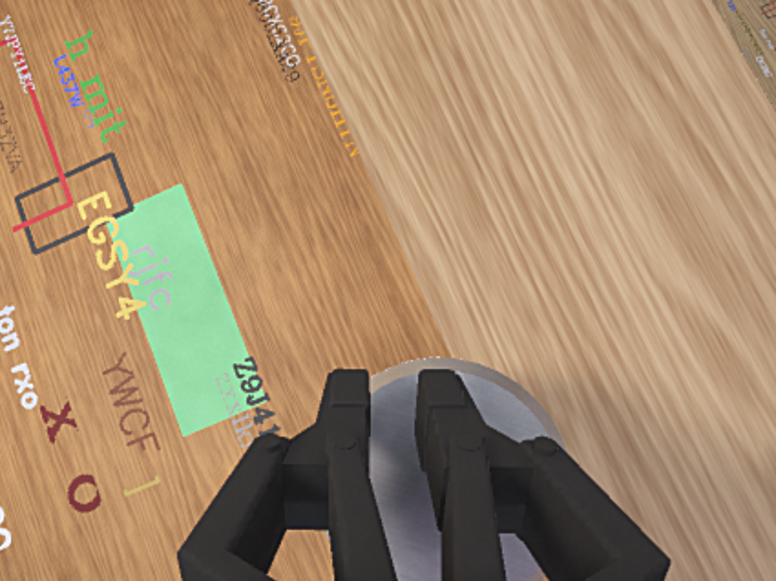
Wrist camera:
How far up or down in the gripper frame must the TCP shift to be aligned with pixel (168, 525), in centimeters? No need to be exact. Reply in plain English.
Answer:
Aligning the fingers with pixel (168, 525), as seen in the wrist camera, takes a vertical move of 13 cm down.
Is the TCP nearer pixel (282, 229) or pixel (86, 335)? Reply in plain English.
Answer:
Among pixel (282, 229) and pixel (86, 335), the end effector's fingertips are closer to pixel (282, 229).
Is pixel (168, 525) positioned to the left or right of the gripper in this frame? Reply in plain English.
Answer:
The side of the gripper that pixel (168, 525) is on is the left.
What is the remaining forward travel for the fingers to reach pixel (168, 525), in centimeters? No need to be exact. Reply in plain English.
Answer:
The forward offset of pixel (168, 525) from the gripper's fingertips along the gripper's pointing direction is 8 cm.
